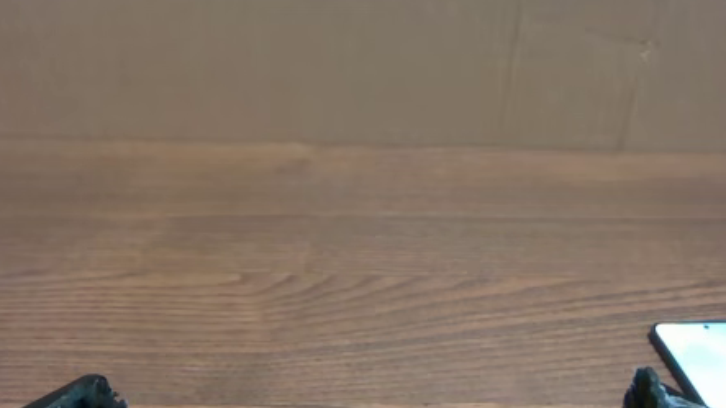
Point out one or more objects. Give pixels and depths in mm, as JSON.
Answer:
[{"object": "brown cardboard wall", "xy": [344, 18], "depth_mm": 566}]

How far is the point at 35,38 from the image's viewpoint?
579mm

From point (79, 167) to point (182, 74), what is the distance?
147 millimetres

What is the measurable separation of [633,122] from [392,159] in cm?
28.8

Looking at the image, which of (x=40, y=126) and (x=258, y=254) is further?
(x=40, y=126)

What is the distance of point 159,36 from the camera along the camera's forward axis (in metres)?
0.577

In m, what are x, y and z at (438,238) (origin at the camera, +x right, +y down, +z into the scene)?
(0.065, 0.030, 0.454)

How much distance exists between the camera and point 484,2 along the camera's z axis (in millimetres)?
556

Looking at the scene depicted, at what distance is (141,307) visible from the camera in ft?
1.213

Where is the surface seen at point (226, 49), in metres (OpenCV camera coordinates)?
(-0.147, -0.166, 0.583)

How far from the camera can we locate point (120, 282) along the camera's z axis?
39.3 cm

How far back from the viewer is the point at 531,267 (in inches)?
16.42

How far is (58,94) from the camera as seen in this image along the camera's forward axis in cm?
60.8

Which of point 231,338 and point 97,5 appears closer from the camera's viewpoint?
point 231,338

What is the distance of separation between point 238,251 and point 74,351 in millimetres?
138

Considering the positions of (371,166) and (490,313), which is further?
(371,166)

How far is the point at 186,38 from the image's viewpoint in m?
0.578

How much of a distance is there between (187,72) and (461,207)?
1.100 ft
